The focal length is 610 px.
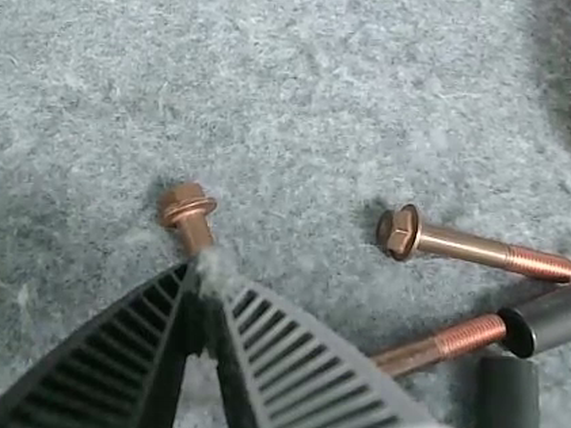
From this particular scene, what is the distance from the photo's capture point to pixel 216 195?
0.211 meters

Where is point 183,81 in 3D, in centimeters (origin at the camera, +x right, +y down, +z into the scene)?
(-3.8, -5.0, 22.6)

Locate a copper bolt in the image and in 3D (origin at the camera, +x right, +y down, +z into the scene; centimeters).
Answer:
(187, 207), at (-3.1, -0.2, 19.5)

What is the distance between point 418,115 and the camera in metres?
0.244

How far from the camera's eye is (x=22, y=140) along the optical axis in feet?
0.663

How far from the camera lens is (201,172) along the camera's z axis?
21.3cm

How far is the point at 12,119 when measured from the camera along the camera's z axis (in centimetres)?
20.4

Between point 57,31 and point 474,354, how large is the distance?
187 mm

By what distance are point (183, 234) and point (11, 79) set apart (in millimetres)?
86

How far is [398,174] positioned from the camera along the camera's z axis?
231 millimetres

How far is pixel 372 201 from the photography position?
0.225m

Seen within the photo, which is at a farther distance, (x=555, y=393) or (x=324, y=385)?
(x=555, y=393)

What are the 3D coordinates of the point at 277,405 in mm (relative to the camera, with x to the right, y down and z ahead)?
(-1, 28, 90)

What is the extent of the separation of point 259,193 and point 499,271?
8.9cm

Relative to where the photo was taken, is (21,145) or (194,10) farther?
(194,10)

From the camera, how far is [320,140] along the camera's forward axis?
0.230 m

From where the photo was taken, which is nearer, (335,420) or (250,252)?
(335,420)

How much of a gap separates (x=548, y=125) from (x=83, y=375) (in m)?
0.222
